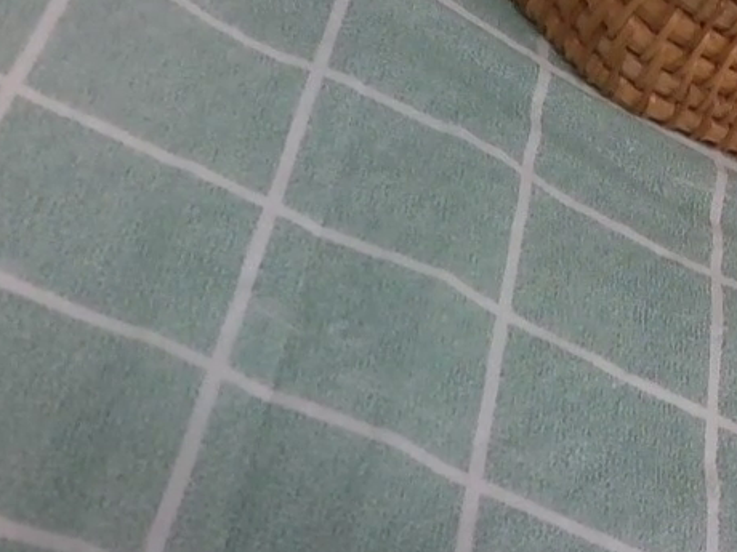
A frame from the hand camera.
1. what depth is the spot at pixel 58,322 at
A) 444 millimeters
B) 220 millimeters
B
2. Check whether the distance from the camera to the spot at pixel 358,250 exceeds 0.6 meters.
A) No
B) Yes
A
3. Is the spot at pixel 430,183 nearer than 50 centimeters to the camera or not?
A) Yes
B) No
A
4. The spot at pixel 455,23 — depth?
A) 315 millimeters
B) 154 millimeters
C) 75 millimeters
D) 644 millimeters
A
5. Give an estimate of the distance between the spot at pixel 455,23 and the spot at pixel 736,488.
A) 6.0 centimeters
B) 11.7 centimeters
B
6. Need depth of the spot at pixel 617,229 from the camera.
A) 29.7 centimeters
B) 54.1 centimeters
A
